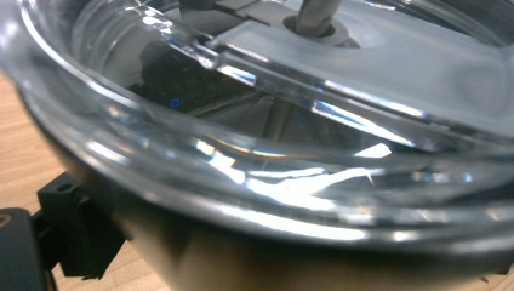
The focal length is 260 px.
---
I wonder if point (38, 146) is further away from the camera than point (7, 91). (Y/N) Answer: N
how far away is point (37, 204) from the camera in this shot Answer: 8.5 in
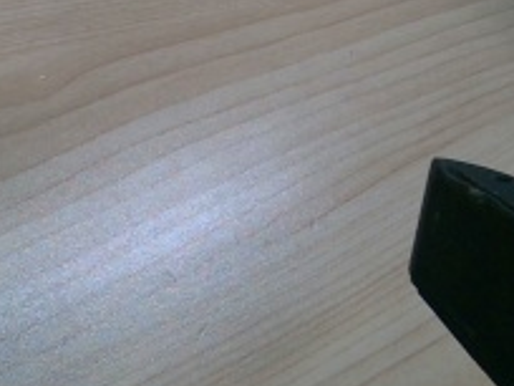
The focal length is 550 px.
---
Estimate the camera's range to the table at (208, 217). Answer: 6.2 in
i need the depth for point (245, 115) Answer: 7.2 in
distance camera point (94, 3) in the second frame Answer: 7.2 in
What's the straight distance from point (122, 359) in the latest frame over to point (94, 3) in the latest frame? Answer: 4.8 in
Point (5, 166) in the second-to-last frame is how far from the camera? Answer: 9.4 in
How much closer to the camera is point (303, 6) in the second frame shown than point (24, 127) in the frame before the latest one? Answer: 1.8 in
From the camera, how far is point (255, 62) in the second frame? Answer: 7.8 in
